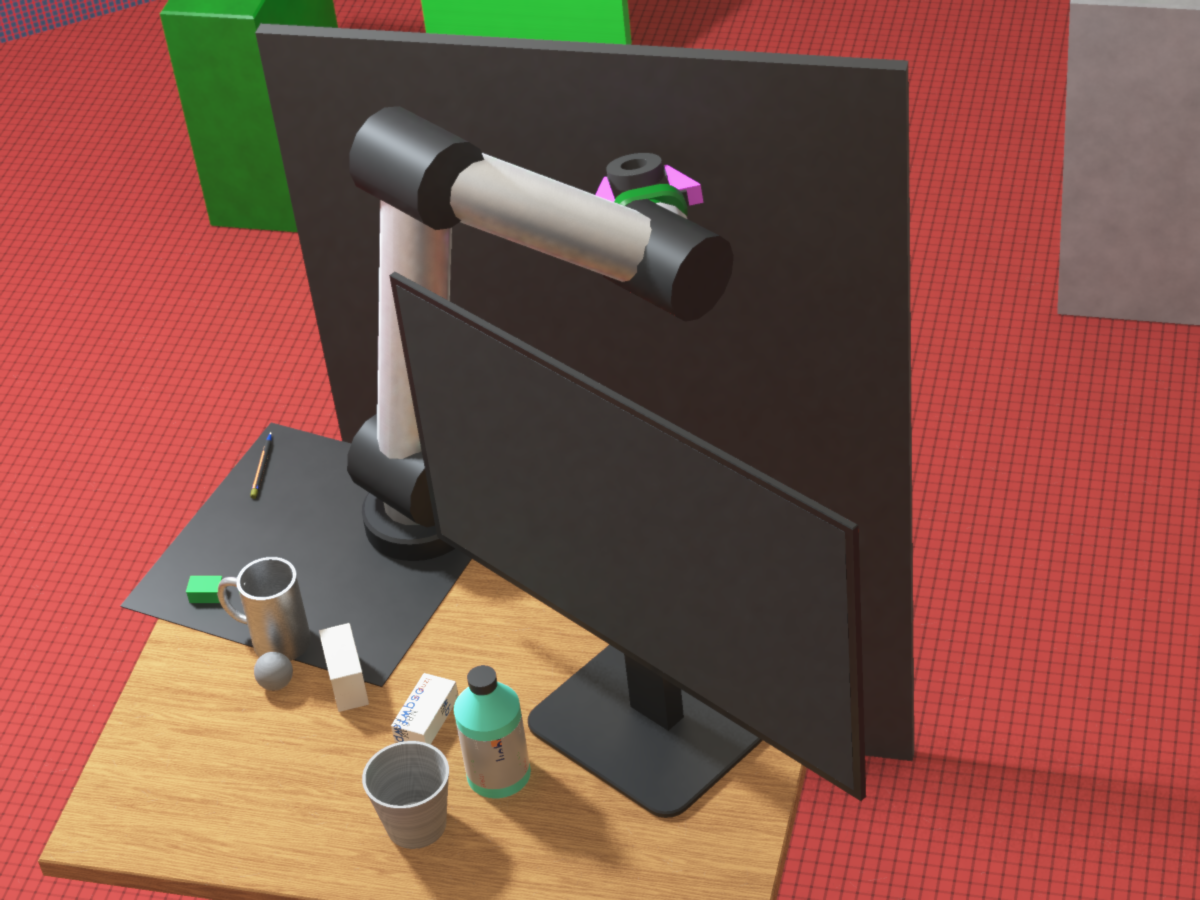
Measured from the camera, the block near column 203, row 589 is 2.89 m away.
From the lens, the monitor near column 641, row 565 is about 2.51 m away.
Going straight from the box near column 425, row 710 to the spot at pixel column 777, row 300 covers 0.75 m.
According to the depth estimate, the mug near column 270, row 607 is 2.76 m from the camera.
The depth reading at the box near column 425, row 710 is 2.72 m.
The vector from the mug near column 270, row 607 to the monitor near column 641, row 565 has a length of 0.48 m.
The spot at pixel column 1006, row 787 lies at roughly 3.61 m from the camera.
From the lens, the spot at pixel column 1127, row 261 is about 4.26 m away.
